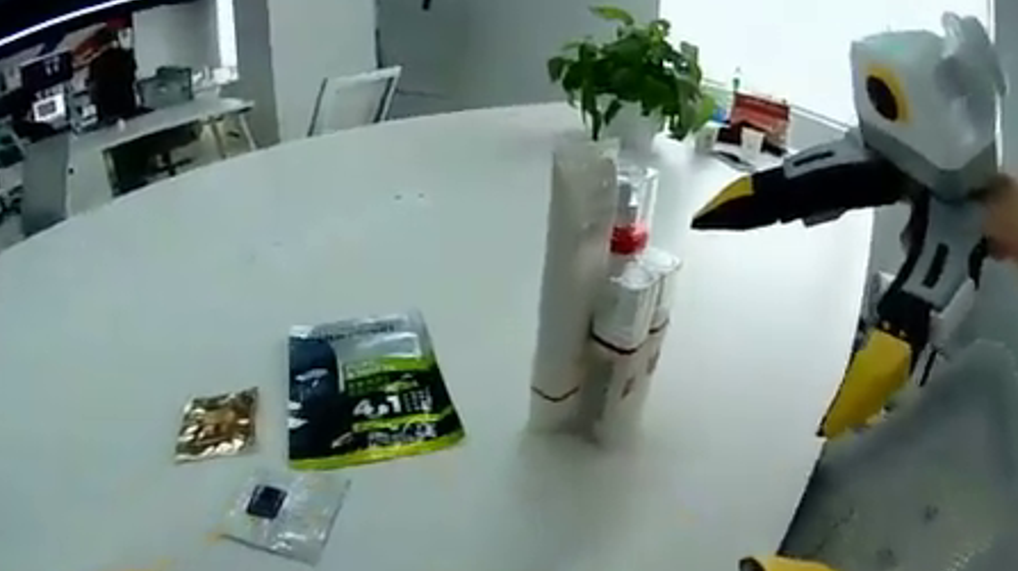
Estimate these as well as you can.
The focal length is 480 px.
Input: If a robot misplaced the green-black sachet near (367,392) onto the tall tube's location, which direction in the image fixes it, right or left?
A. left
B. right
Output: A.
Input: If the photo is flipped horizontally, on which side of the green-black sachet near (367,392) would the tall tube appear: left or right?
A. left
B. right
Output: A.
